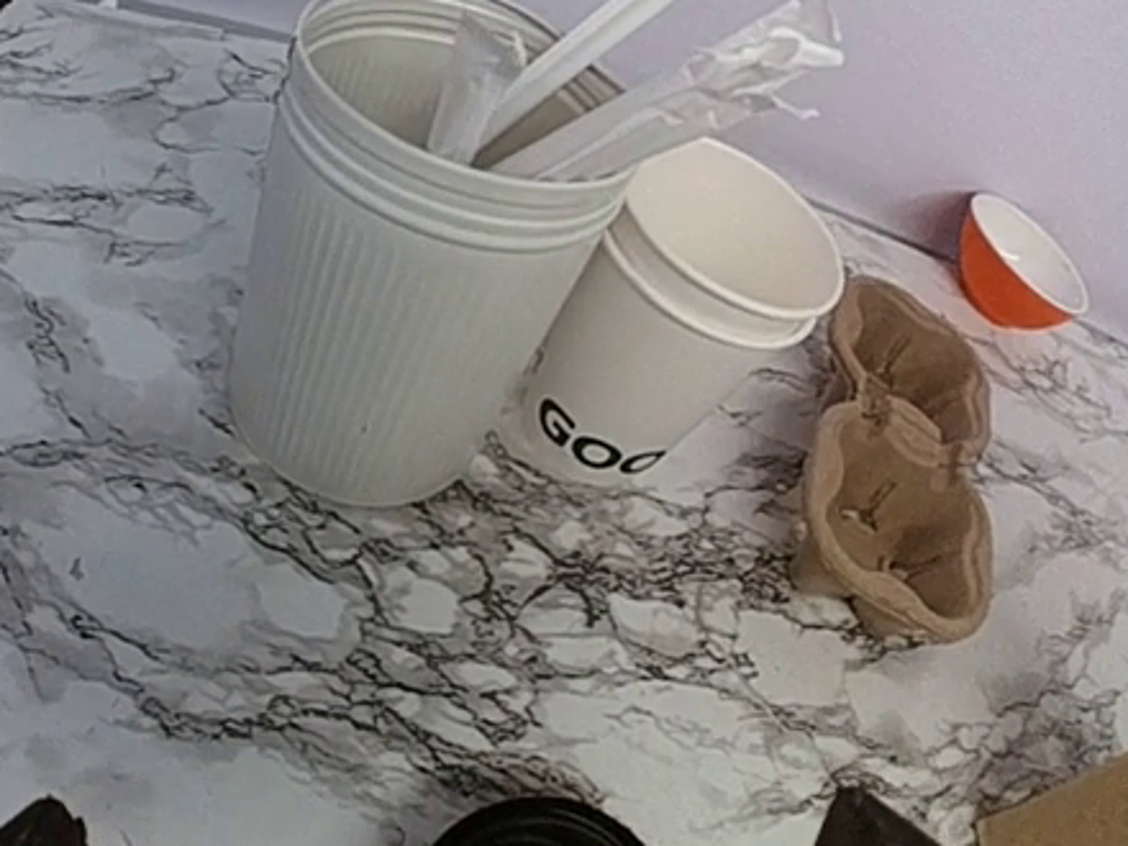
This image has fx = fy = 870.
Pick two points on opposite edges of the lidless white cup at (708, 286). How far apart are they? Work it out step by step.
True span ≈ 14.0 cm
Opposite edges: (598, 483), (773, 172)
Span in the image = √((773 - 598)² + (483 - 172)²) = 357 px
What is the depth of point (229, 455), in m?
0.313
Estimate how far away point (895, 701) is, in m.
0.328
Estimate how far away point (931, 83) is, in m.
0.503
